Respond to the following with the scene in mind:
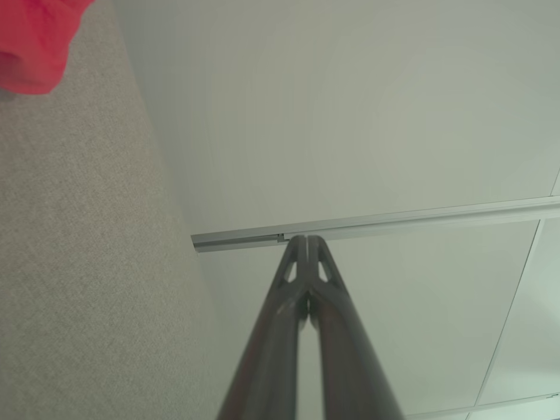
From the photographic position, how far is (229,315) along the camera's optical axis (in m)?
0.90

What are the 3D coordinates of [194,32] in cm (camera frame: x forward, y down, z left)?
(56.0, -33.2, 15.9)

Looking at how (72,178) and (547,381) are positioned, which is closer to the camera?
(72,178)

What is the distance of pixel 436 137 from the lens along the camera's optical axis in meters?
0.66

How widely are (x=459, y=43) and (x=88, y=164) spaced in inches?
27.18

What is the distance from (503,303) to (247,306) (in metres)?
0.89

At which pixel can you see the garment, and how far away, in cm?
(2, 46), 12.7 cm

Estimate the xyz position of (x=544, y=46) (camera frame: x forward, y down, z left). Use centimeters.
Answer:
(55.9, -36.5, -57.9)

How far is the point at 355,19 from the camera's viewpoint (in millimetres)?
550

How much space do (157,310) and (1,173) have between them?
0.19 m

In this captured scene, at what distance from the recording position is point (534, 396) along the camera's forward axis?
1.20m

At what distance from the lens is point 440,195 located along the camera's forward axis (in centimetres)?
72.4

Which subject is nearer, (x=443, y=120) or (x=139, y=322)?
(x=139, y=322)

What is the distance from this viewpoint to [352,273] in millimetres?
839

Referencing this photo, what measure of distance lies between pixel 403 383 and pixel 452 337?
29.4 cm

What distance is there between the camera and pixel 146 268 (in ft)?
0.96

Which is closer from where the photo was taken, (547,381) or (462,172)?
(462,172)

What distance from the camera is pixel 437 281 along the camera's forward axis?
85.3 cm
